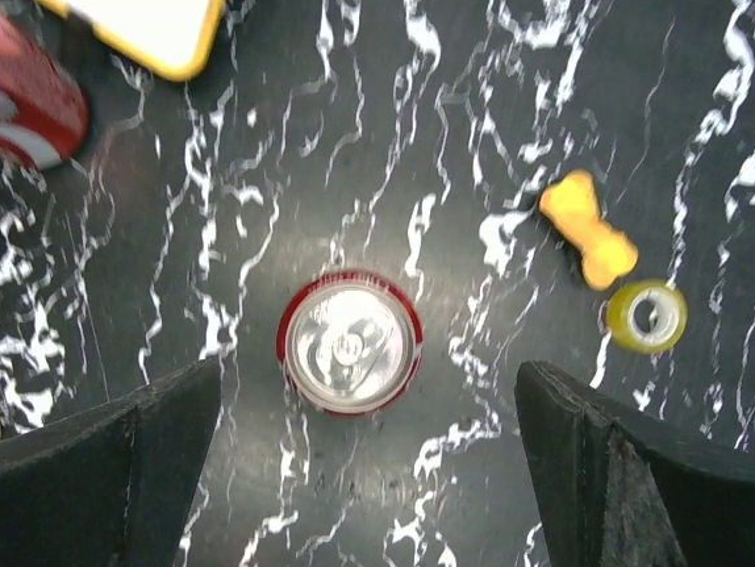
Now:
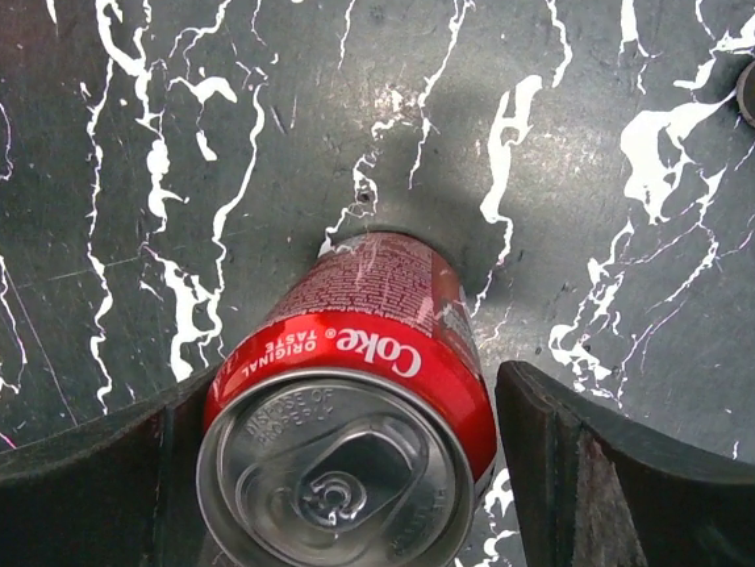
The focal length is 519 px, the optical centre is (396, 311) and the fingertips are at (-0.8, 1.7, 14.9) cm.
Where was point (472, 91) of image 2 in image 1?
[399, 203]
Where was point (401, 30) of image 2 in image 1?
[360, 170]
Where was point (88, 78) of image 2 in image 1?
[173, 186]
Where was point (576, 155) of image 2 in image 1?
[456, 239]
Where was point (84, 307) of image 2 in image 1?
[140, 329]
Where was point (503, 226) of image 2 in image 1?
[417, 279]
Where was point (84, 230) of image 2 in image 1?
[151, 276]
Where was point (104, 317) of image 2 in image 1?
[153, 337]
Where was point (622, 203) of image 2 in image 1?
[484, 265]
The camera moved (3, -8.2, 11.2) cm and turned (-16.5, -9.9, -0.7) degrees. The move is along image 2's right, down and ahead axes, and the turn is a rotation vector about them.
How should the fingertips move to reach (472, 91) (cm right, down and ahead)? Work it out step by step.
Same point in image 1: (399, 203)
Lens distortion: small
Without the rotation = (399, 203) rotated by (16.5, 9.9, 0.7) degrees = (498, 29)
Parallax in y = 29 - 91 = -62 px
Pixels from centre = 29 - 311 = -282 px
Depth = (focal length * move down - pixels from centre * move ahead) / parallax = (519 * (-8.2) - (-282) * 11.2) / (-62) = (-4255.8 - (-3158.4)) / (-62) = -1097.4 / (-62) = 17.7 cm
Right of the camera = (x - centre x) * depth / focal length = (472 - 396) * 17.7 / 519 = 2.6 cm
Down from the camera = (y - centre y) * depth / focal length = (91 - 311) * 17.7 / 519 = -7.5 cm
Offset = (right, down, depth) - fingertips = (2.6, -7.5, 17.7) - (-0.8, 1.7, 14.9) = (3.4, -9.2, 2.8) cm
Between the fingers? no
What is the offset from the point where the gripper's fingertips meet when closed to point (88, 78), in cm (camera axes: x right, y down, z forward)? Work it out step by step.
Same point in image 1: (173, 186)
Lens distortion: small
Without the rotation = (173, 186) rotated by (16.5, 9.9, 0.7) degrees = (256, 22)
Parallax in x = 256 - 88 = 168 px
Pixels from centre = 256 - 396 = -140 px
Depth = (focal length * move right - pixels from centre * move ahead) / parallax = (519 * 3 - (-140) * 11.2) / 168 = (1557 - (-1568)) / 168 = 3125 / 168 = 18.6 cm
Right of the camera ~ -11.2 cm
Down from the camera ~ -8.5 cm
Offset = (right, down, depth) - fingertips = (-11.2, -8.5, 18.6) - (-0.8, 1.7, 14.9) = (-10.4, -10.2, 3.7) cm
Between the fingers? no
